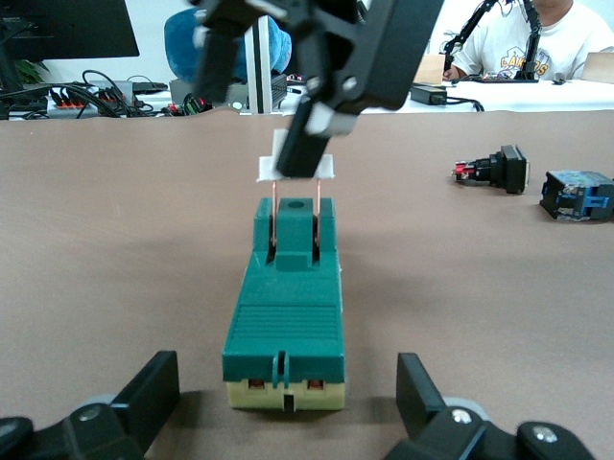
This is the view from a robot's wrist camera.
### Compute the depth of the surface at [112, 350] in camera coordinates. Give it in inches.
6.6 inches

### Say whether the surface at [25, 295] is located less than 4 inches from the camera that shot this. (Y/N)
N

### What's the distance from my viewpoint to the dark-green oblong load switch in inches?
5.7 inches

